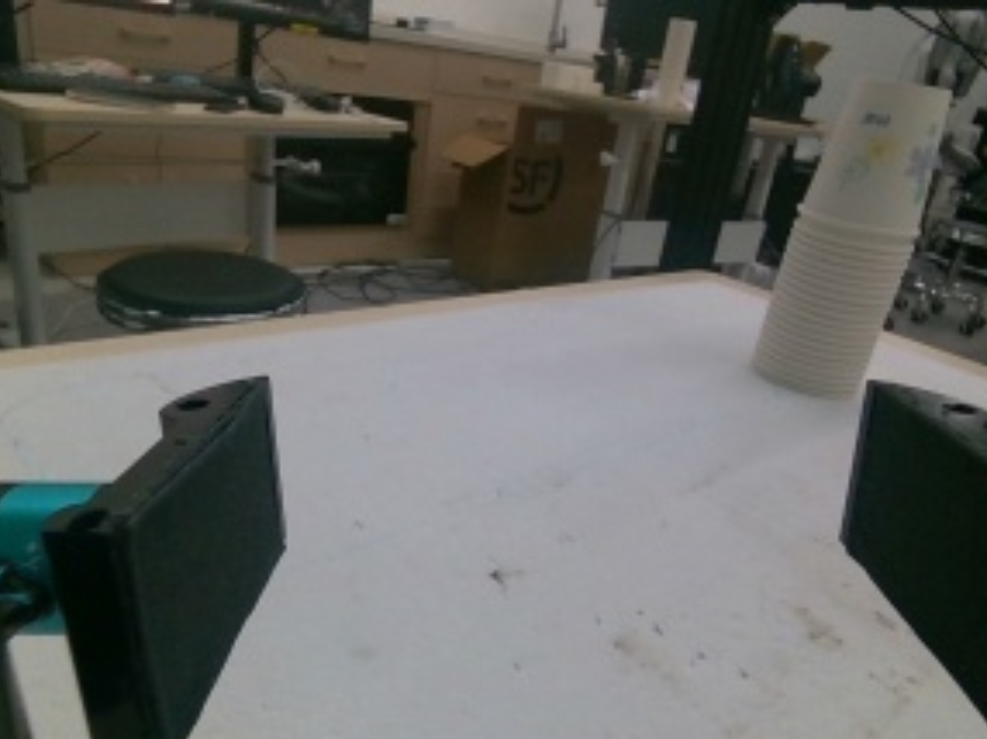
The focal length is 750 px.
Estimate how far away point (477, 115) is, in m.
2.848
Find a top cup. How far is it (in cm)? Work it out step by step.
Position in the image: (874, 170)
Edge pixels: (860, 221), (893, 83)
Apparent size = sqrt((893 - 860)^2 + (221 - 83)^2) = 142 px
True size: about 7.6 cm
Depth = focal length * true size / apparent size = 750 * 7.6 / 142 = 40.1 cm
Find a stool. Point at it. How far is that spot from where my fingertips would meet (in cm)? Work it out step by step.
Where the fingertips would meet: at (561, 463), depth: about 11.4 cm
Stool: at (170, 288), depth: about 111.9 cm
Ahead = object depth - fingertip depth = 111.9 - 11.4 = 100.5 cm
Right of the fingertips: about -49.9 cm
Down from the fingertips: about -19.5 cm
Total distance = sqrt(ahead^2 + right^2 + down^2) = sqrt(100.5^2 + (-49.9)^2 + (-19.5)^2) = 113.9 cm
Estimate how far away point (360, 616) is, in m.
0.241
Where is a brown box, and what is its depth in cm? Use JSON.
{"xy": [536, 181], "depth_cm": 264.3}
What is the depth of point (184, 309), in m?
1.085
